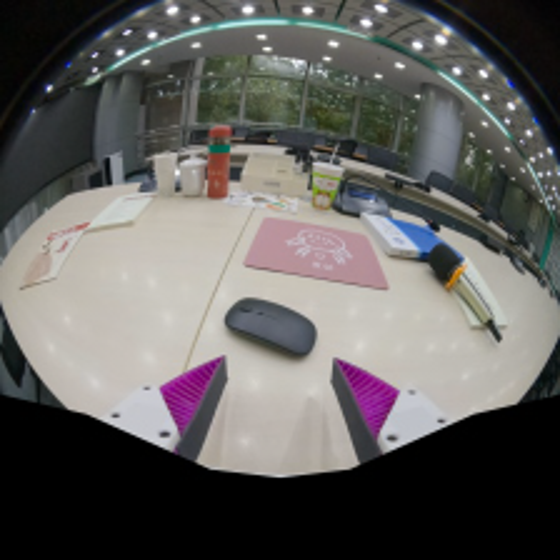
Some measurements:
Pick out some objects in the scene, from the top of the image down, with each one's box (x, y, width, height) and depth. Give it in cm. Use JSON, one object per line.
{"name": "red bottle", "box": [208, 125, 24, 73], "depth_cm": 49.1}
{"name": "beige box", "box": [240, 152, 70, 46], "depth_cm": 68.2}
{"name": "white mug", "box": [152, 152, 26, 46], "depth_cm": 53.8}
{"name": "white mug", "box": [180, 158, 28, 40], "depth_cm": 54.1}
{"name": "green paper cup", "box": [312, 162, 33, 48], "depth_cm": 52.7}
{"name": "white notebook", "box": [88, 192, 67, 38], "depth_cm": 48.4}
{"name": "blue and white box", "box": [360, 212, 82, 48], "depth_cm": 48.3}
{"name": "white carton", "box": [360, 212, 60, 46], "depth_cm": 46.1}
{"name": "pink mouse pad", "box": [245, 218, 143, 72], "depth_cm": 42.0}
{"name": "blue folder", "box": [388, 218, 62, 42], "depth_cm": 52.2}
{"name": "black microphone", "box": [428, 242, 74, 100], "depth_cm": 36.2}
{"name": "black computer mouse", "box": [225, 298, 93, 57], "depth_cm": 24.7}

